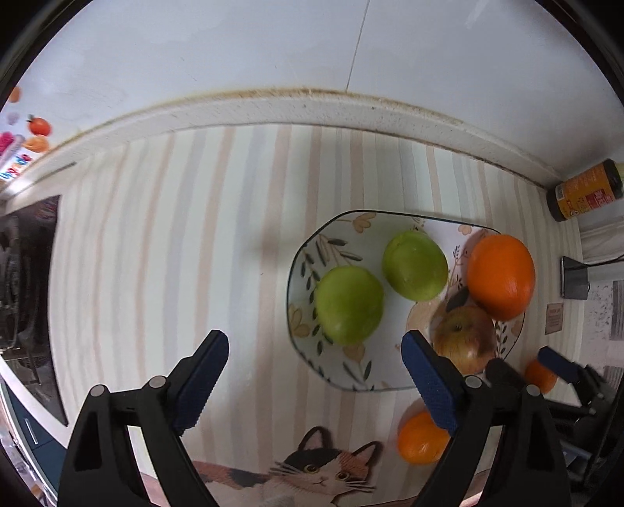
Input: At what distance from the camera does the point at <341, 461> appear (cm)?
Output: 19.8 centimeters
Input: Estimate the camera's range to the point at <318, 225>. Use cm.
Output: 22.9 centimeters
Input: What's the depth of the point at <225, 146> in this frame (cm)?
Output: 23.4 centimeters
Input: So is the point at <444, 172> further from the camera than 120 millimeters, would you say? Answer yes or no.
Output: yes
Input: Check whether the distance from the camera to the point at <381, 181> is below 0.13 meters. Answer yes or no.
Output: no
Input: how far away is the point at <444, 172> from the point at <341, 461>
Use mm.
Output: 358 millimeters
